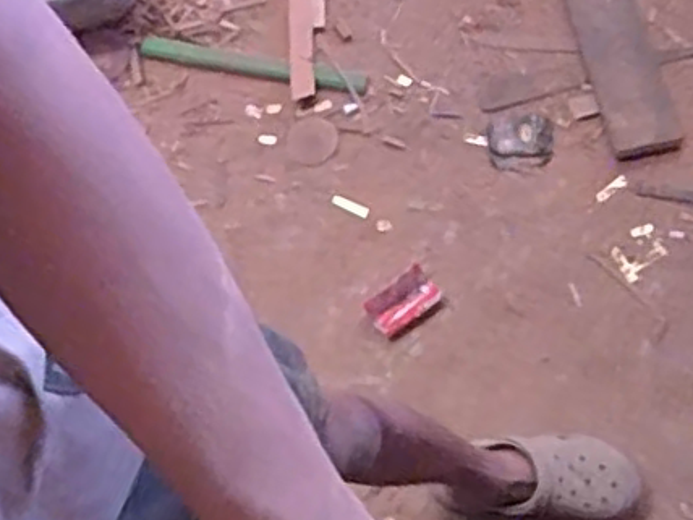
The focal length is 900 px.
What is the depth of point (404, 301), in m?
1.34
